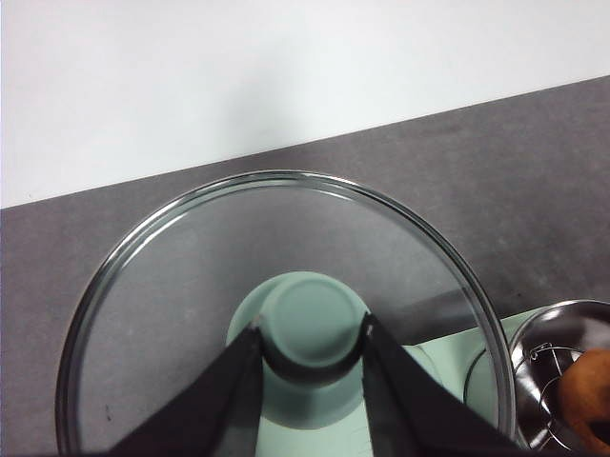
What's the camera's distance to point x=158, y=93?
Approx. 47.4 cm.
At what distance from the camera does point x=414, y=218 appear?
Approx. 17.8 cm.
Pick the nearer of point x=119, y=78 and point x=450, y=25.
Point x=119, y=78.
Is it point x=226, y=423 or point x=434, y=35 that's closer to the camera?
Point x=226, y=423.
